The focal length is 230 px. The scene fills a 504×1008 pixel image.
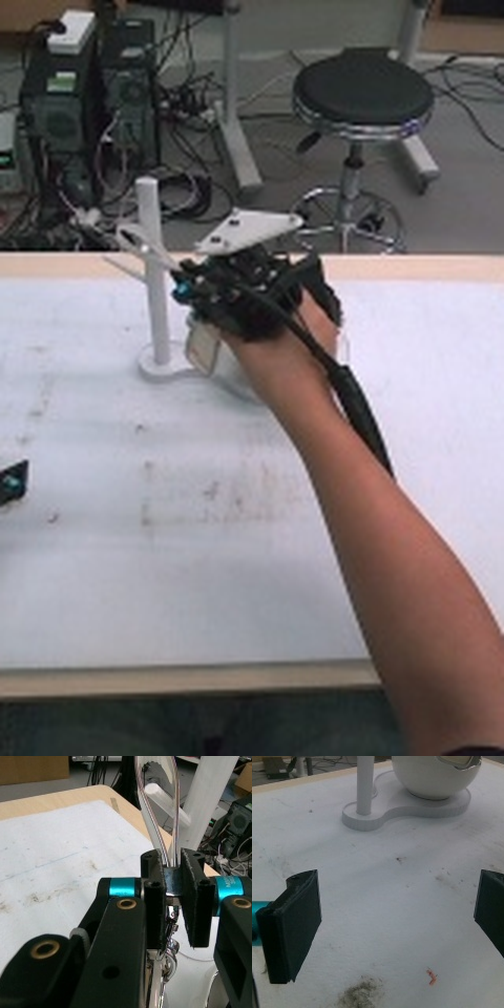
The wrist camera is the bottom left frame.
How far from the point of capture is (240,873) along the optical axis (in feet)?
4.507

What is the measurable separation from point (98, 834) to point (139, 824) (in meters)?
0.096

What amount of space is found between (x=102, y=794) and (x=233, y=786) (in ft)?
7.264

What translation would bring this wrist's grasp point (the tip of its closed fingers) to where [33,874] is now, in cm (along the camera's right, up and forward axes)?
(-15.6, 1.8, 23.9)

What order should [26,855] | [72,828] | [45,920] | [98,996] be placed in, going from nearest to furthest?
[98,996] → [45,920] → [26,855] → [72,828]

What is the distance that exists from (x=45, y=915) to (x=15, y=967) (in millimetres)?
263

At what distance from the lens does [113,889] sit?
9.3 centimetres

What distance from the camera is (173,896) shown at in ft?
0.352

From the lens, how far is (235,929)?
0.208 ft

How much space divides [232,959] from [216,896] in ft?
0.080

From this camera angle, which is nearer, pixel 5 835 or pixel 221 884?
pixel 221 884

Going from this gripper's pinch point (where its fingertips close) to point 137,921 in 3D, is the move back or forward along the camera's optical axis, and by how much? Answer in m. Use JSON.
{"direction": "back", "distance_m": 0.043}

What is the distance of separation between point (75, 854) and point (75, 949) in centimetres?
34.0

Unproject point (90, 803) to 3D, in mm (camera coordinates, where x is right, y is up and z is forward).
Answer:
(-74, 168, 501)

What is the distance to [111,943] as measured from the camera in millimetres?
60

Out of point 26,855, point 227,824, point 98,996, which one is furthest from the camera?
point 227,824

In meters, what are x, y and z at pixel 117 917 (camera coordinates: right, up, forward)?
(-0.003, -0.011, 0.070)

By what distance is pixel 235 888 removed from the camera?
0.278 ft

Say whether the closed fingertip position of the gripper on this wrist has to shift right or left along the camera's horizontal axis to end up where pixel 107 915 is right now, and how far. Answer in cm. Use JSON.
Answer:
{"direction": "left", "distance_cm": 2.7}

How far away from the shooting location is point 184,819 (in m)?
0.146

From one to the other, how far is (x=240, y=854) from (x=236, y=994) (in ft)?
5.302

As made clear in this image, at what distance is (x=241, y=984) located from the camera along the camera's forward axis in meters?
0.064

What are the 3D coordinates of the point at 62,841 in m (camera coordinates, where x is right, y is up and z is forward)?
(-0.108, 0.070, 0.407)

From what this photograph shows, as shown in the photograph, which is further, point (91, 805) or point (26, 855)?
point (91, 805)

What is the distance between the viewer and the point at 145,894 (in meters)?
0.088

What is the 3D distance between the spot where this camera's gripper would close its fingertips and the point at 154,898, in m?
0.025

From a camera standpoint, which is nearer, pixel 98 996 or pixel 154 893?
pixel 98 996
